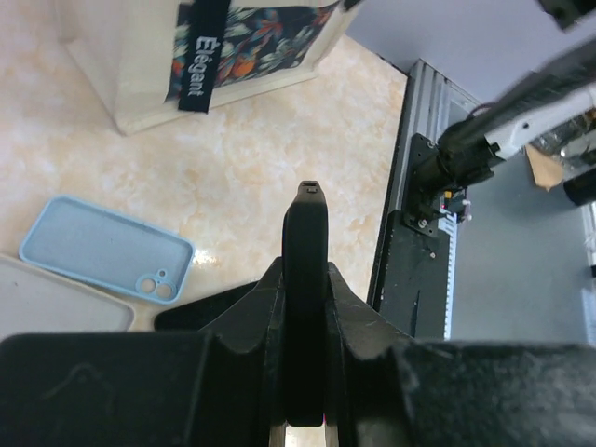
What would you say the width of the light blue case located at (88,242) is?
7.7 centimeters
At what distance from the camera does the beige case located at (118,41) appear?
33.1 centimeters
